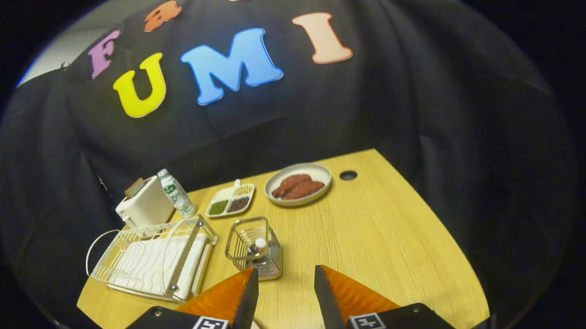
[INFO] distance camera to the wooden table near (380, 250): 30.7 centimeters
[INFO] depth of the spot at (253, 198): 61.4 centimeters
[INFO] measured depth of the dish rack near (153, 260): 40.0 centimeters
